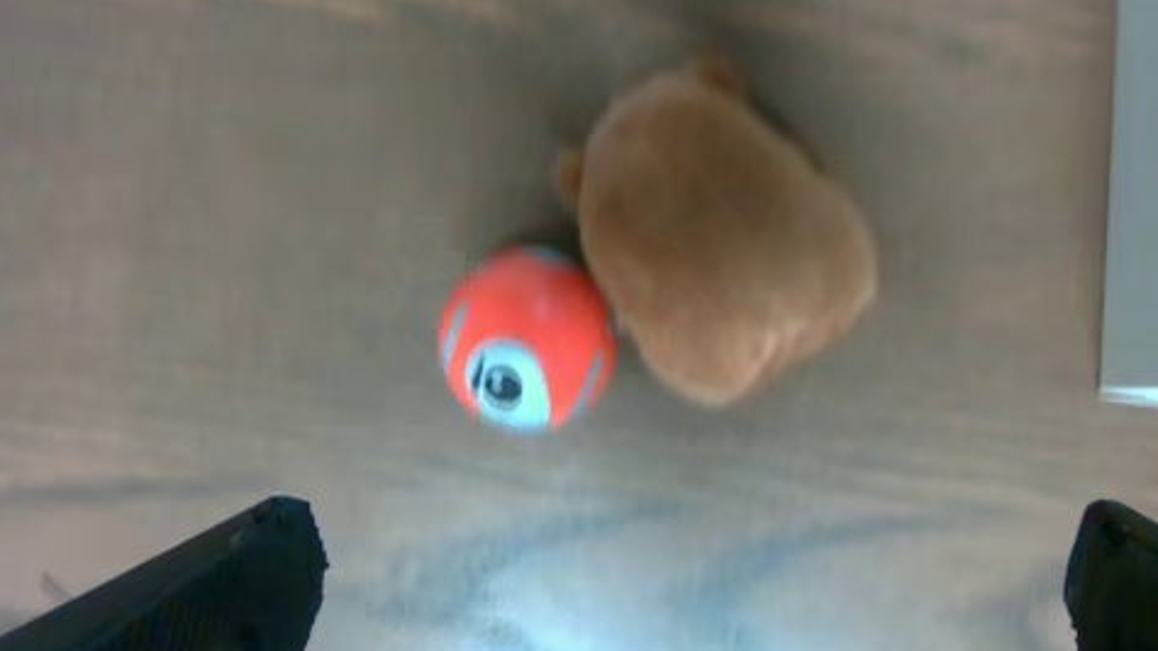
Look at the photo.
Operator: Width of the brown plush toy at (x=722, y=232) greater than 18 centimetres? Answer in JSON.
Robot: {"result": false}
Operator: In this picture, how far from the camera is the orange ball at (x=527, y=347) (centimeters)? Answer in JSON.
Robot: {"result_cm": 24.0}
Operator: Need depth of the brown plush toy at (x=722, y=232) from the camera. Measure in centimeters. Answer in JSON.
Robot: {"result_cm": 22.1}
